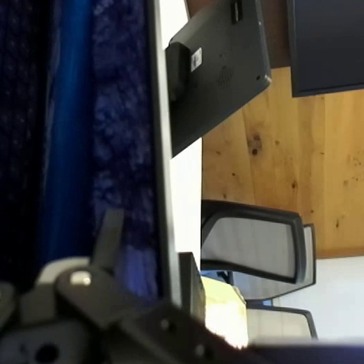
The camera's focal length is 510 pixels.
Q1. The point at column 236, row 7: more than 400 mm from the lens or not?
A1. Yes.

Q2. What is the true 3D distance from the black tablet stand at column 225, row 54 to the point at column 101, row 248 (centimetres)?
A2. About 56.6 cm.

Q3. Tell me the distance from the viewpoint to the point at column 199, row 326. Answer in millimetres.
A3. About 92 mm.

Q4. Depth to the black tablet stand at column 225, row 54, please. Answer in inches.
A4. About 25.9 in.

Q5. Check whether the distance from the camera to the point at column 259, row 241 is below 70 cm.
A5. No.

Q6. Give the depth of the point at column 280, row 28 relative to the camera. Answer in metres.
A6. About 1.429 m.

